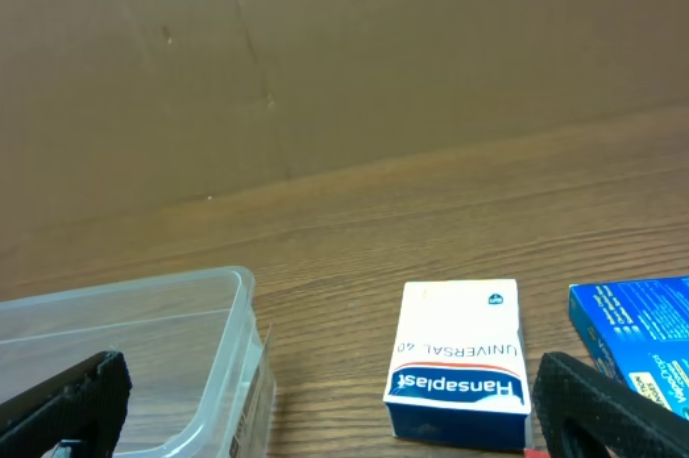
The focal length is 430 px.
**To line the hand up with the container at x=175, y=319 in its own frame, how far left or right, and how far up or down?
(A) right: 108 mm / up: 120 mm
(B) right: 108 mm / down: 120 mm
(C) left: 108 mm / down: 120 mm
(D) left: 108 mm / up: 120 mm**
C

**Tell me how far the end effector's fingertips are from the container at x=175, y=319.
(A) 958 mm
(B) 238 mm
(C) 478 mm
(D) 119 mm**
B

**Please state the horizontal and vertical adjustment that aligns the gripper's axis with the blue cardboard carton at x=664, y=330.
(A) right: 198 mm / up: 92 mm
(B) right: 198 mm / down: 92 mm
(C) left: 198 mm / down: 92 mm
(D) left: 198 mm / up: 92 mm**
B

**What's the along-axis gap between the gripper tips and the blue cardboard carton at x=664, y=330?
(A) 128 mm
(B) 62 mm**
A

